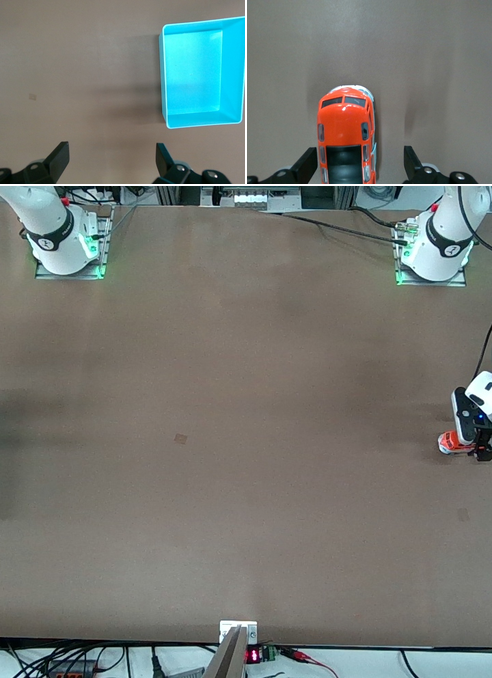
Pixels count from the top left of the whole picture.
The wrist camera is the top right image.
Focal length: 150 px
| planar end effector move to the bus @ (345, 134) | left 0.3 inches, then up 1.4 inches |
